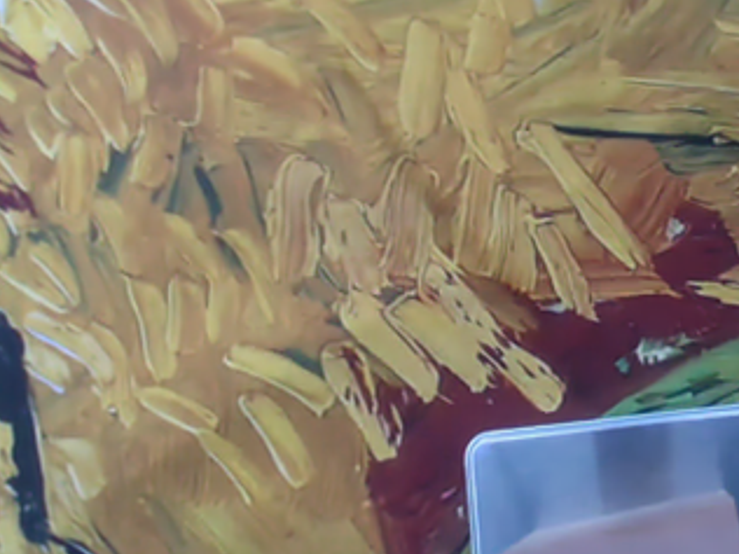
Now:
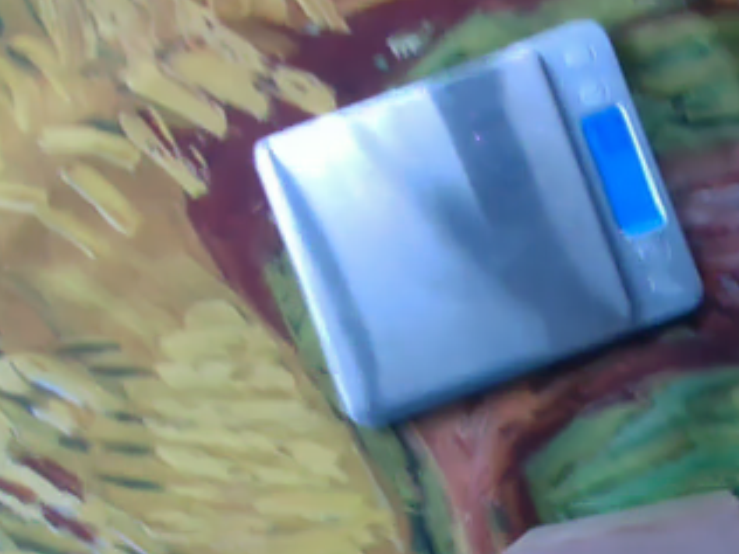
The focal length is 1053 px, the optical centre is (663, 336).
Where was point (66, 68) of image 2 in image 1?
[281, 278]
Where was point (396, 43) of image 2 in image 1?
[645, 350]
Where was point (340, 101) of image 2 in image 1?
[568, 400]
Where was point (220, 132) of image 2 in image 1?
[429, 396]
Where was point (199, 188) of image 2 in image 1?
[388, 452]
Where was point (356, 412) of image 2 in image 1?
out of view
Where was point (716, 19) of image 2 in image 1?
out of view
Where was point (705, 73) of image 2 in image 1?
out of view
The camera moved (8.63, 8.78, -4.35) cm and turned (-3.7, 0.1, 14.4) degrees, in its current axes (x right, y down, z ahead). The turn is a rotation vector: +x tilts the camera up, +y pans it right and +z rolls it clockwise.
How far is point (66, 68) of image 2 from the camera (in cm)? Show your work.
Match in image 1: (281, 278)
Lens distortion: small
Corrected for the turn = (281, 278) rotated by (3.7, -0.1, -14.4) degrees = (267, 308)
Disparity in y = 308 - 68 = 240 px
Pixels from centre = 308 - 336 = -28 px
Depth = (focal length × move down - pixels from centre × move ahead) / disparity = (1053 × 8.78 - (-28) × (-4.35)) / 240 = (9245.34 - 121.8) / 240 = 9123.54 / 240 = 38.0 cm
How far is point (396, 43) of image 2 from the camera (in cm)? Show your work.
Match in image 1: (645, 350)
Lens distortion: small
Corrected for the turn = (645, 350) rotated by (3.7, -0.1, -14.4) degrees = (639, 287)
Disparity in y = 287 - 43 = 244 px
Pixels from centre = 287 - 336 = -49 px
Depth = (focal length × move down - pixels from centre × move ahead) / disparity = (1053 × 8.78 - (-49) × (-4.35)) / 244 = (9245.34 - 213.15) / 244 = 9032.19 / 244 = 37.0 cm
